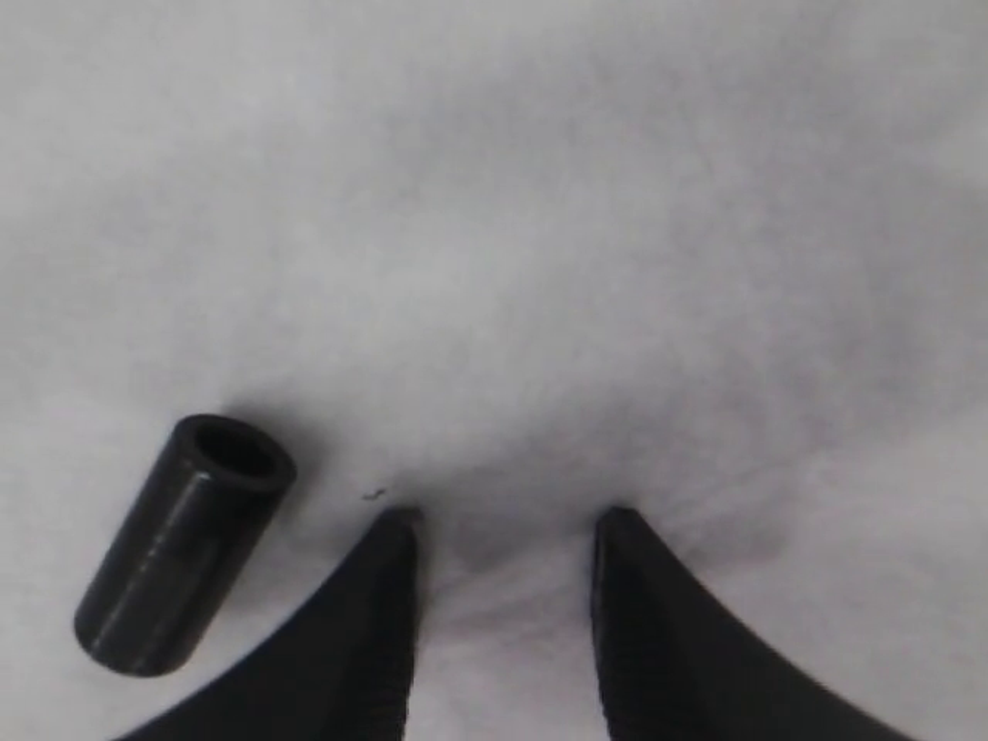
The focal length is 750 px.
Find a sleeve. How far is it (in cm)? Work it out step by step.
Pixel: (184, 539)
Endpoints: (127, 517), (236, 578)
Span in the image = sqrt((236 - 127)^2 + (578 - 517)^2) = 125 px
Real span: about 1.6 cm
Distance from the camera = focal length * real span / span in the image = 750 * 1.6 / 125 = 9.6 cm
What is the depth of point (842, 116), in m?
0.104
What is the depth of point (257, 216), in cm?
10.5
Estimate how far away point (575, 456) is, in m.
0.115
